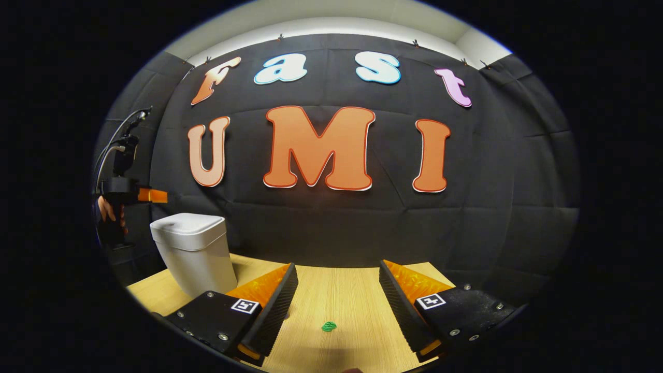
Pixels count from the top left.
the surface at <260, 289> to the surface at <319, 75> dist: 75.3 cm
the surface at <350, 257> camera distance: 64.3 cm
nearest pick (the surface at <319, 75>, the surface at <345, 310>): The surface at <345, 310>
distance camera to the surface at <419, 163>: 56.9 cm
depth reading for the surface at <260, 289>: 9.0 cm
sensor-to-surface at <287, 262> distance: 65.2 cm
